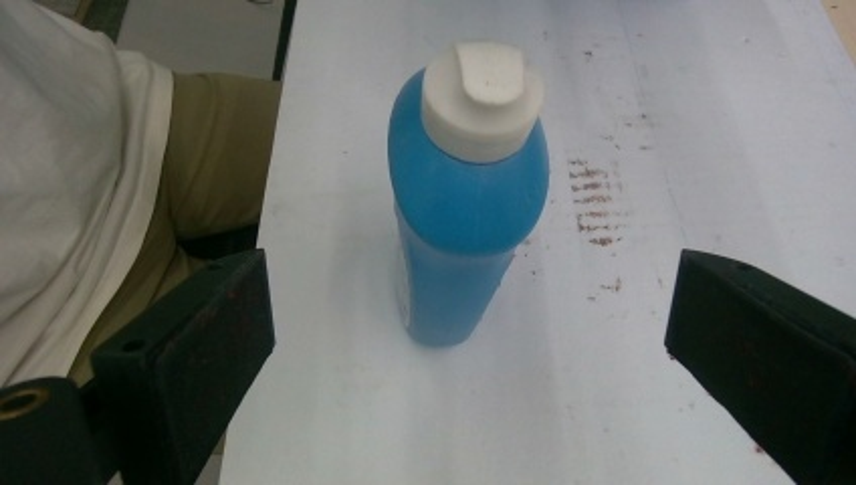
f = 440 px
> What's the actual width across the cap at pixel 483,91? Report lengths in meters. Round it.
Around 0.03 meters.
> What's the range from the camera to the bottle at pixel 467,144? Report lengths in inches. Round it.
Around 5 inches.
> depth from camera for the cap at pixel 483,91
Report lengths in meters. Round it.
Around 0.10 meters.
